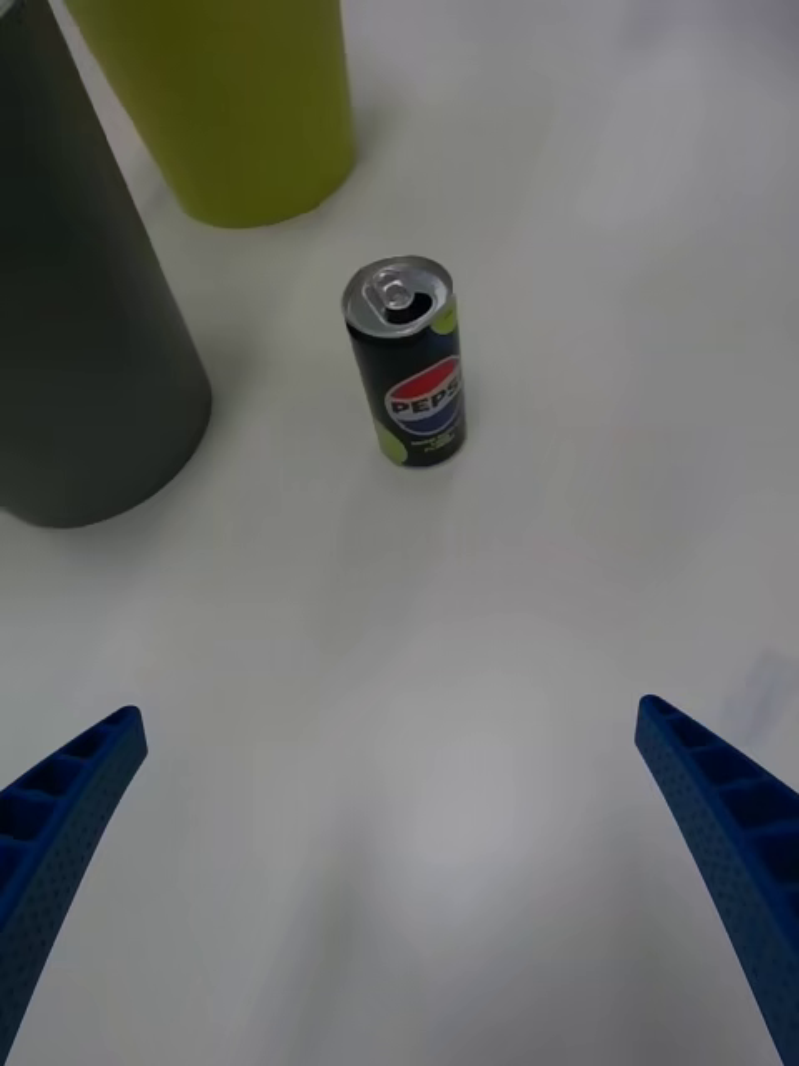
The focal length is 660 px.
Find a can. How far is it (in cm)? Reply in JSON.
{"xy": [403, 327], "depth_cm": 28.9}
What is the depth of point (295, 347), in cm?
43.8
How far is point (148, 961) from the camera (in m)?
0.28
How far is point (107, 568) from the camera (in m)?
0.38
